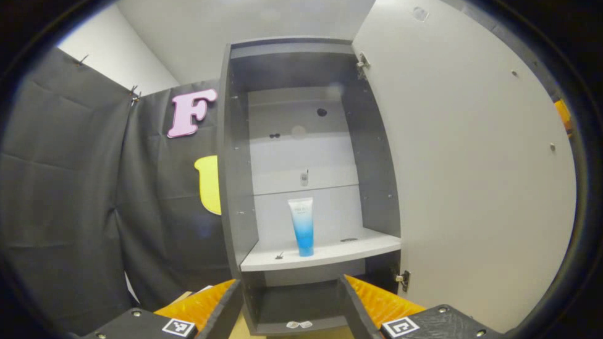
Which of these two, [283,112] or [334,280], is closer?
[334,280]

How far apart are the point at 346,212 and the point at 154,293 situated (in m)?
1.128

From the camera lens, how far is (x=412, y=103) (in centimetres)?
30.9

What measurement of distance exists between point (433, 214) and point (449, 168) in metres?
0.097

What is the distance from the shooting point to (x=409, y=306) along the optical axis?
7.6 cm

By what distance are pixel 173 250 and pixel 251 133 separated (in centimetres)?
74.5

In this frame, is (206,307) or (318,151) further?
(318,151)

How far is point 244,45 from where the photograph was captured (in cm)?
45.8

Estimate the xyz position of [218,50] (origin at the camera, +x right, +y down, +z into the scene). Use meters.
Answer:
(-1.015, -1.780, 1.945)

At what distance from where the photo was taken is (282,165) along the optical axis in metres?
0.684

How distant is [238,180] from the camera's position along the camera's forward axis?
46.1 centimetres

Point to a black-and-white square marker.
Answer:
(178, 326)

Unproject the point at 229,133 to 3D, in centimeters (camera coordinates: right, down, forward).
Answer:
(-16.0, -9.6, 41.7)

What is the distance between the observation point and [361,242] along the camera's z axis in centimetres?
43.1

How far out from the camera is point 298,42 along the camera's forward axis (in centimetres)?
47.0

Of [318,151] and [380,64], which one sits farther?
[318,151]

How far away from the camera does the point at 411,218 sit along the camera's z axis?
0.340 m

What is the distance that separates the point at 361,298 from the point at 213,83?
136.5 centimetres
